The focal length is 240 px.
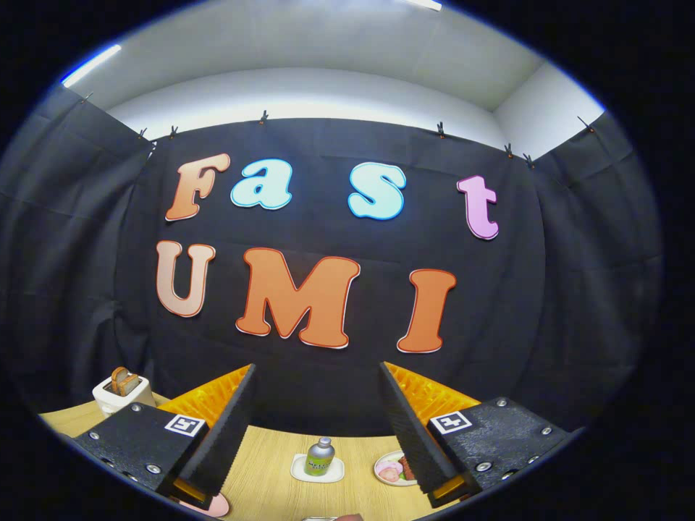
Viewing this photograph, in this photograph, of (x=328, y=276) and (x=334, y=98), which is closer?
(x=328, y=276)

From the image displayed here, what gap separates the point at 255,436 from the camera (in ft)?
1.618

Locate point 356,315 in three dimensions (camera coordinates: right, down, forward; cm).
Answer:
(2.9, 18.4, 67.5)

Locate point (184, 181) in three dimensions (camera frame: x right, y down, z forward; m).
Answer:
(-0.649, -0.381, 0.749)

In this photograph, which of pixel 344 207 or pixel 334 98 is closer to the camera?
pixel 344 207

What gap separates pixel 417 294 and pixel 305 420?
61.3cm

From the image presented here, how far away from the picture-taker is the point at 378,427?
0.632 metres

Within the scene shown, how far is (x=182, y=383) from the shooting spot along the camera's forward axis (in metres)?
0.655

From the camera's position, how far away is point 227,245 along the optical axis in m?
0.703

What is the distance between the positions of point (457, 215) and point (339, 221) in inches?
15.66

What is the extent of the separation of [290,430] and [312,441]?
0.132 metres

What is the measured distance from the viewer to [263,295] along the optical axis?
26.63 inches

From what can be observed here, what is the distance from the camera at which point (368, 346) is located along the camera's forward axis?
0.666 metres

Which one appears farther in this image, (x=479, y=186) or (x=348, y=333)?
(x=479, y=186)

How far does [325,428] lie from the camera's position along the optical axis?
2.042 feet

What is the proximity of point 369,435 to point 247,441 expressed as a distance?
1.401ft

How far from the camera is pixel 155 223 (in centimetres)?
72.9
